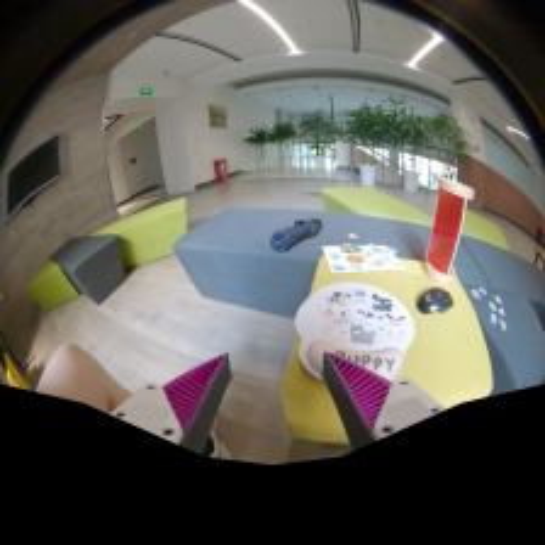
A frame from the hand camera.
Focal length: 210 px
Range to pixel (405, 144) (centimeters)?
That's 276.5 centimeters.
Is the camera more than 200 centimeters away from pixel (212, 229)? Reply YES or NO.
NO
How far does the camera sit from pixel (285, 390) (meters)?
About 0.282 meters from the camera.
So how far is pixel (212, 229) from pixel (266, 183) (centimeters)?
The distance is about 356.2 centimeters.
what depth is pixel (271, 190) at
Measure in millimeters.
The depth is 3436 millimeters.
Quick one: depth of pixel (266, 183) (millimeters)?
It's 4122 millimeters away.
